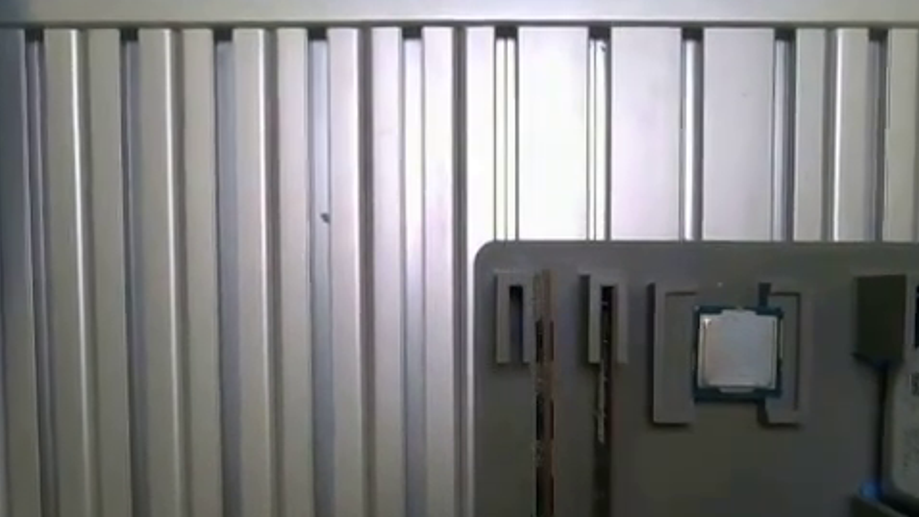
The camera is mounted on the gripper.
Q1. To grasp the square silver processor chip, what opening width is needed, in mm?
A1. 32mm

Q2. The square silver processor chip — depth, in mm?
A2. 305mm

